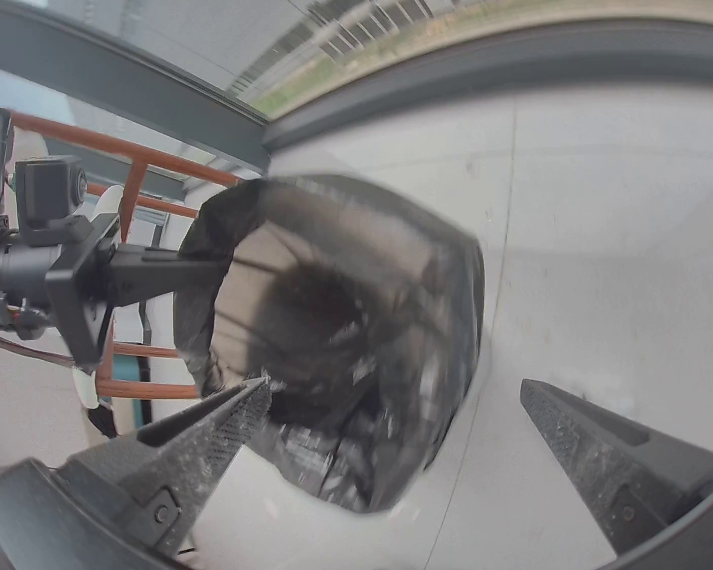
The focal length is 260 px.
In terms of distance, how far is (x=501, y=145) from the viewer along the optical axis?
33.8 cm

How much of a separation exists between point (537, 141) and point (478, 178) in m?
0.110

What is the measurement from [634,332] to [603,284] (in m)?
0.072

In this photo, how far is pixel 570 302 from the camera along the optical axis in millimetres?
264

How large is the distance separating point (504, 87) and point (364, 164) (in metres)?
0.322

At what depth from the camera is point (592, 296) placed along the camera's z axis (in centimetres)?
24.5

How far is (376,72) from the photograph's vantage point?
0.474 metres

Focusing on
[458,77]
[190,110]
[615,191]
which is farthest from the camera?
[190,110]

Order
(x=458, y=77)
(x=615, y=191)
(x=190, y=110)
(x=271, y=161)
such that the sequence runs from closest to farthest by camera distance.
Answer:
(x=615, y=191)
(x=458, y=77)
(x=190, y=110)
(x=271, y=161)

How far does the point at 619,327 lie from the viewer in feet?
0.720

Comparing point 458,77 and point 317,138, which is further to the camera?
point 317,138

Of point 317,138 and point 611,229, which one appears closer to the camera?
point 611,229

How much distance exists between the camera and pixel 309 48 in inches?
17.32

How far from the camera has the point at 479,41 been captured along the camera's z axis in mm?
315

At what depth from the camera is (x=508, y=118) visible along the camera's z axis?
13.02 inches

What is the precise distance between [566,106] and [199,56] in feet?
2.761

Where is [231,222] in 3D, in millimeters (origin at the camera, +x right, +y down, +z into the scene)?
(-74, -35, 145)

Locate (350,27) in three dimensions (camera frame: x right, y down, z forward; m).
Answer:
(-0.029, -0.482, 0.364)

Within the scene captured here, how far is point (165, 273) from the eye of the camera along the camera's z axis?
137 mm

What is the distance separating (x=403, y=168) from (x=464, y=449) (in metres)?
0.489

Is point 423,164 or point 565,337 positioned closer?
point 565,337

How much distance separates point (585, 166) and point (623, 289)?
17.4 centimetres

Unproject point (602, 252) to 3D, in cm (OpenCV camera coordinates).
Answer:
(30.1, -3.4, 23.9)
